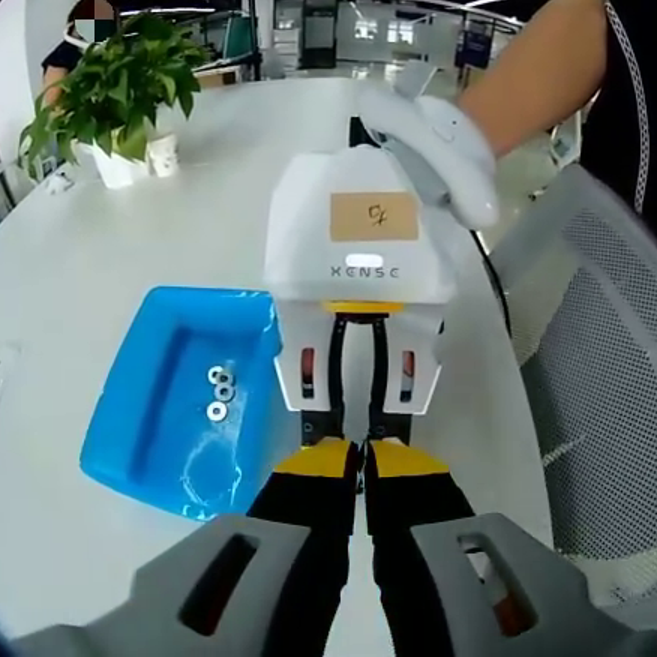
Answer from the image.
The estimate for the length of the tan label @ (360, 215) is 1.0 inches.
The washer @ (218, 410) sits 8.5 inches from the camera.
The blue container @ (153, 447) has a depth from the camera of 7.3 inches.
